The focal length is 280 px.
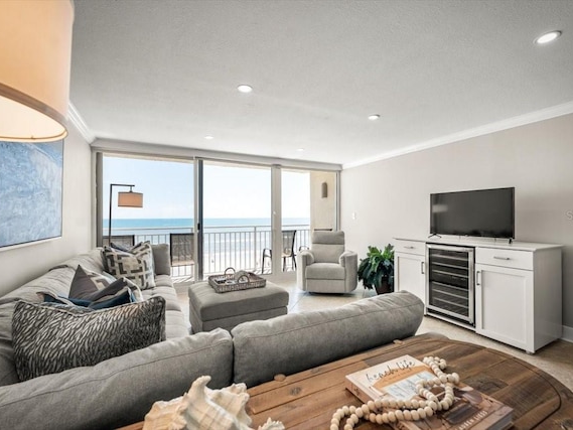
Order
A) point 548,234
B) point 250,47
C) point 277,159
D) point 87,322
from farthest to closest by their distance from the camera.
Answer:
point 277,159 > point 548,234 > point 250,47 > point 87,322

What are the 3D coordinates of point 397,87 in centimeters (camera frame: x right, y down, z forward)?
(91, -105, 224)

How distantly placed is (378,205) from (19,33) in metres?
4.75

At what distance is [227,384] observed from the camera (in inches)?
32.0

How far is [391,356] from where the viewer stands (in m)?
0.88

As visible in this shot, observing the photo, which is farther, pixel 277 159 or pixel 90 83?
pixel 277 159

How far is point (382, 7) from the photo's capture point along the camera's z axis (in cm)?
139

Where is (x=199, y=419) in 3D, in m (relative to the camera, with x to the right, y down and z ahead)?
(-0.14, 0.33, 0.45)

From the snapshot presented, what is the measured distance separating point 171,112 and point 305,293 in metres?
3.07

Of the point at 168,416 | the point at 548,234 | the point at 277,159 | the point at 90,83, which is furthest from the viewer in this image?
the point at 277,159

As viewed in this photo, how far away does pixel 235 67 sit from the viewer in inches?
78.8

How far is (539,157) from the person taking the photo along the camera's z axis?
2735mm

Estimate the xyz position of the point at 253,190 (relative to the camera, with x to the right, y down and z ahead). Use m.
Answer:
(-0.68, -0.50, 5.76)

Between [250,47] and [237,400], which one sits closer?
[237,400]

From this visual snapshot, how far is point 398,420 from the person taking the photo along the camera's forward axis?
57 centimetres

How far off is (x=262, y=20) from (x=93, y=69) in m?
1.38

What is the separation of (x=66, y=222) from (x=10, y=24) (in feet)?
9.99

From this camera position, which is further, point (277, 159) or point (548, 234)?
point (277, 159)

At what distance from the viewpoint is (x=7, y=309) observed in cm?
119

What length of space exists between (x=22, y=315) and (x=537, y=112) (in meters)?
3.98

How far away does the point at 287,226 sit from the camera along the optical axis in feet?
20.1

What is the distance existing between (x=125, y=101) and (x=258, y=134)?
150 cm

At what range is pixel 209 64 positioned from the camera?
6.47 ft
